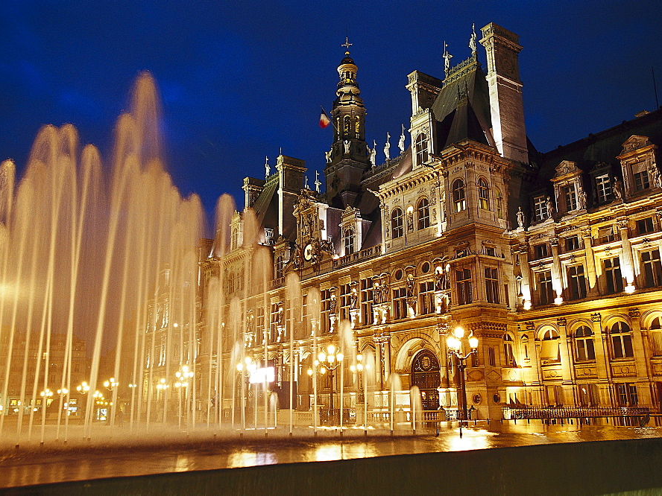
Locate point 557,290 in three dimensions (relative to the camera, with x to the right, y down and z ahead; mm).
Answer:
(14594, 2765, 36980)

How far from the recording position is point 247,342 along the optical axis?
62.3 meters

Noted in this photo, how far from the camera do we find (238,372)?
64.3 meters

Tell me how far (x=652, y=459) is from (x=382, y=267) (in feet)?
114

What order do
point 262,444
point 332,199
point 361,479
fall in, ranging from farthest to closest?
1. point 332,199
2. point 262,444
3. point 361,479

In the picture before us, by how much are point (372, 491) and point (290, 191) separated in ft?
193

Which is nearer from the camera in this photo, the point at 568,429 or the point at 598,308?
the point at 568,429

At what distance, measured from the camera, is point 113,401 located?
40.7 metres

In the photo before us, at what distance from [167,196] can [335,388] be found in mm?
20660

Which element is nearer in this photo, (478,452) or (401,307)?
(478,452)

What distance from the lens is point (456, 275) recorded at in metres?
39.7

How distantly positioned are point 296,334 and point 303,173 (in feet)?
71.2

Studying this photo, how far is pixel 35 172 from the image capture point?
3015 cm

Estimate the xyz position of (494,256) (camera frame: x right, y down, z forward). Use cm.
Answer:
(1117, 59, 3916)

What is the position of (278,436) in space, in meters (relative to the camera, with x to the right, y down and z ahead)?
(-2.38, 8.51, 26.04)

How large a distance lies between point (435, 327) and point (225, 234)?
3556 cm

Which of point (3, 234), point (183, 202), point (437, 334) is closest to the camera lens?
point (3, 234)

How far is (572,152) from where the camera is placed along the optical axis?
1613 inches

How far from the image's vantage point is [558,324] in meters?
36.6

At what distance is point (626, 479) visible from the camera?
1166 centimetres

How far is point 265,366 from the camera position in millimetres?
57772

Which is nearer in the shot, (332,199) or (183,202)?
(183,202)

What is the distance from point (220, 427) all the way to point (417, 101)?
30.4 m
